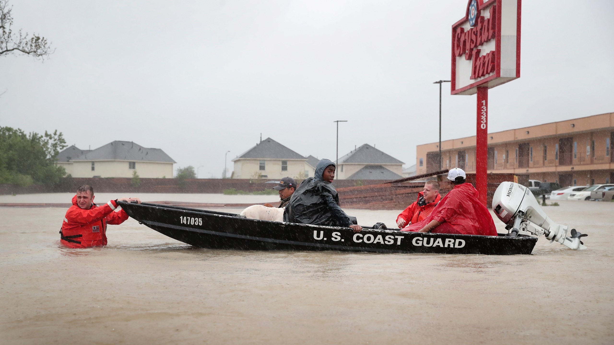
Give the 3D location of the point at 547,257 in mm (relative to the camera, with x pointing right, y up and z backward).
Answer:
(3328, -1178, -6816)

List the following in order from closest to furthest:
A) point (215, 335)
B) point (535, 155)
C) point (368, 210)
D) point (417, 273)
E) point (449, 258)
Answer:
1. point (215, 335)
2. point (417, 273)
3. point (449, 258)
4. point (368, 210)
5. point (535, 155)

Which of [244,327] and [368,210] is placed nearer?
[244,327]

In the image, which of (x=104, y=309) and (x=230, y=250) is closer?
(x=104, y=309)

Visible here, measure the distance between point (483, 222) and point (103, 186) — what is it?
48.3 meters

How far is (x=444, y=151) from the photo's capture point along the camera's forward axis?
5906cm

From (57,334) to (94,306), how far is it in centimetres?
58

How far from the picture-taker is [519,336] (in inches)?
120

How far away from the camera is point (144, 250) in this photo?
7.43 meters

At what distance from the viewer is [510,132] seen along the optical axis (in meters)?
48.3

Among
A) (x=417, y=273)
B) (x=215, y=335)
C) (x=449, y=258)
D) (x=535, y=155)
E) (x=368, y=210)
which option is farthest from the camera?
(x=535, y=155)

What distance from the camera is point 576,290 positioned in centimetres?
440

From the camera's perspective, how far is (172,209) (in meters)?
7.19

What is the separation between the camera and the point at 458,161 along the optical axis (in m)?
57.2

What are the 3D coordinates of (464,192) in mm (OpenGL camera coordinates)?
(2205, -288, -6922)

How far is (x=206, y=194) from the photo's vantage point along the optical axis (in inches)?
1877

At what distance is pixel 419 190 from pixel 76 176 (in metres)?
57.0

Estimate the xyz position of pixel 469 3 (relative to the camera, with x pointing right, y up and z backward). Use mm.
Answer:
(4746, 4935, -14391)

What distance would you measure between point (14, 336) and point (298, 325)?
5.70 feet

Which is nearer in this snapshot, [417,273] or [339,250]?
[417,273]

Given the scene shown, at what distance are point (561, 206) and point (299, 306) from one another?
23.9 meters

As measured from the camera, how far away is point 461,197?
22.9ft

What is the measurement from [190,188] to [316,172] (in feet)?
149
